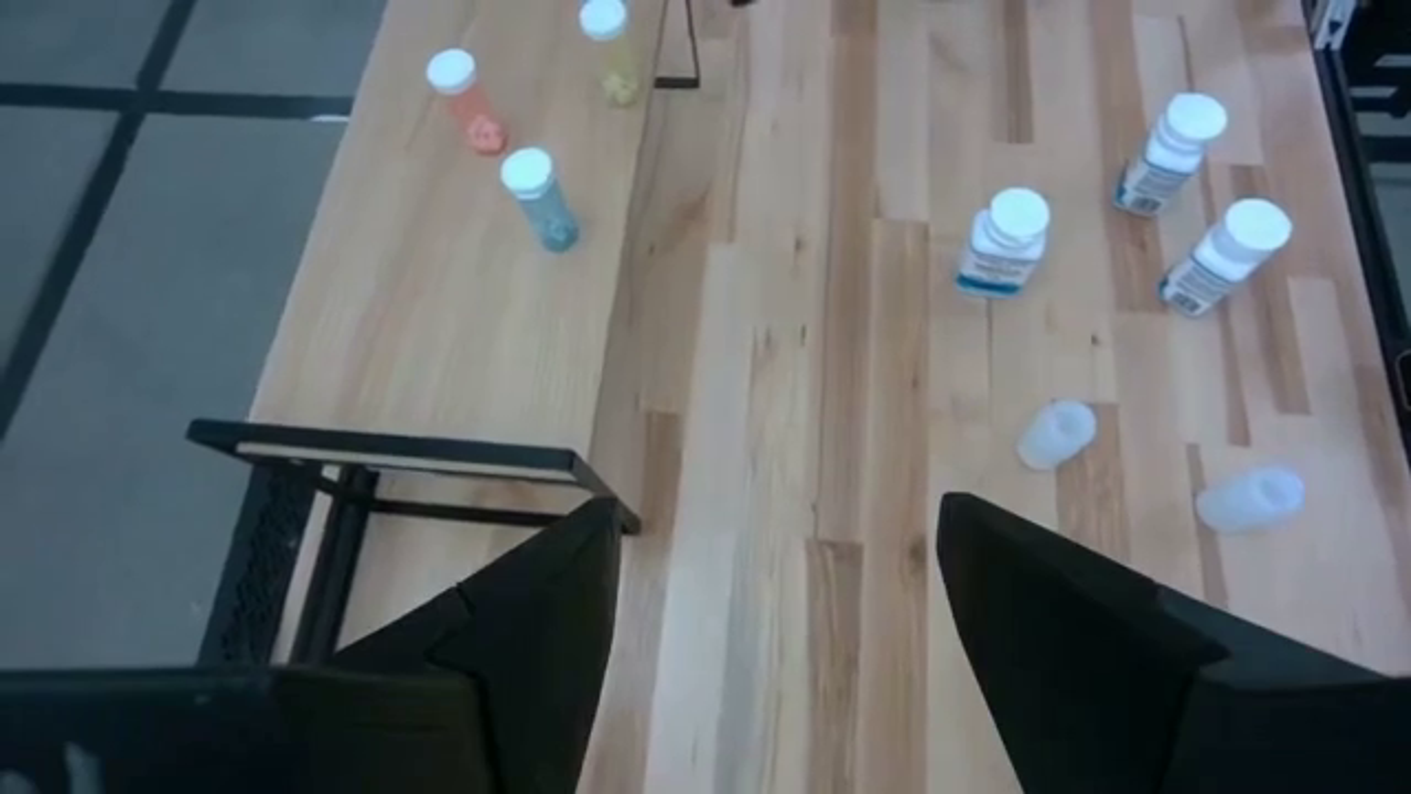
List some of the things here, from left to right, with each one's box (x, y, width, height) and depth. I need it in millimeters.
wooden shelf: [249, 0, 401, 454], 410 mm
red bottle: [426, 49, 81, 108], 388 mm
blue bottle: [500, 148, 80, 106], 361 mm
translucent white bottle: [957, 187, 92, 111], 475 mm
translucent white bottle: [1016, 399, 82, 73], 449 mm
translucent white bottle: [1116, 93, 112, 123], 498 mm
translucent white bottle: [1157, 198, 135, 120], 458 mm
translucent white bottle: [1195, 468, 110, 66], 427 mm

